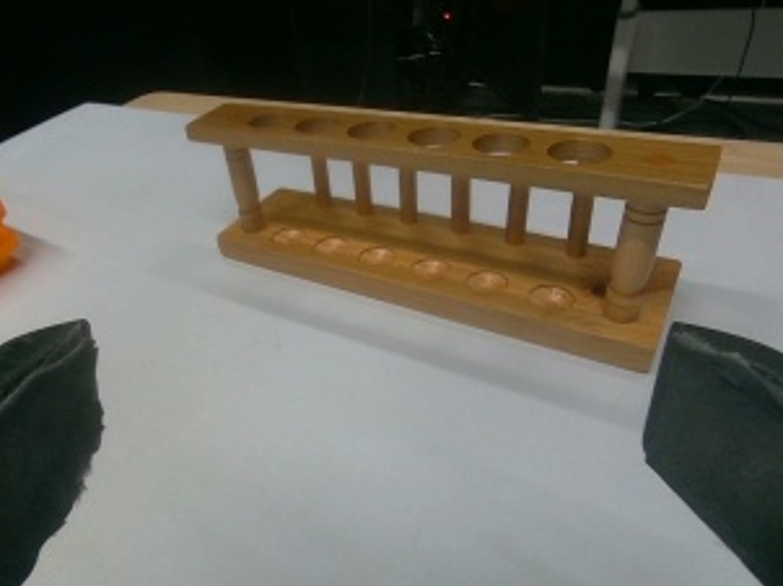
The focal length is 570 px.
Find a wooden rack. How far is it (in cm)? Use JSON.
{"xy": [571, 294], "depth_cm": 25.8}
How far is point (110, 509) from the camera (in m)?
0.222
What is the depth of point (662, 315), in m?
0.238
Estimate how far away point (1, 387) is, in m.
0.069
